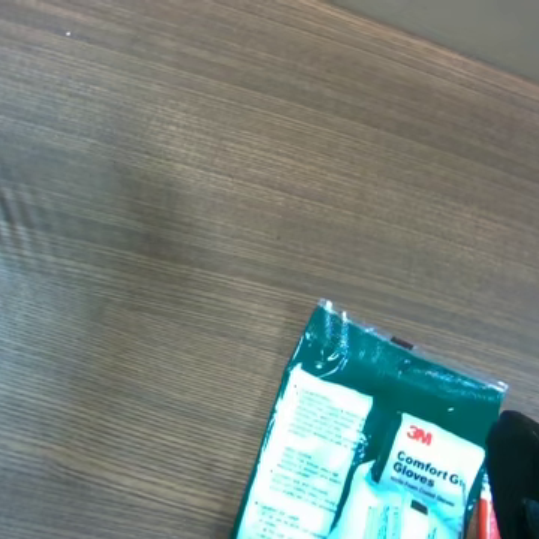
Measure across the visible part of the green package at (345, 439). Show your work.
Actual size ≈ 13.2 cm
Edge pixels: (271, 416), (479, 483)
Apparent size = √((479 - 271)² + (483 - 416)²) = 219 px
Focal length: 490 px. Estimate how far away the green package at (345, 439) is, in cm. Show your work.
Depth = focal length · actual size / apparent size = 490 · 13.2 / 219 = 29.5 cm
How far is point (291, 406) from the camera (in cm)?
28.7
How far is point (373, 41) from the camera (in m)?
0.390
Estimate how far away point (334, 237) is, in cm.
33.6
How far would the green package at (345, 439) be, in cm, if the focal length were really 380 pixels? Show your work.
Depth = focal length · actual size / apparent size = 380 · 13.2 / 219 = 22.9 cm
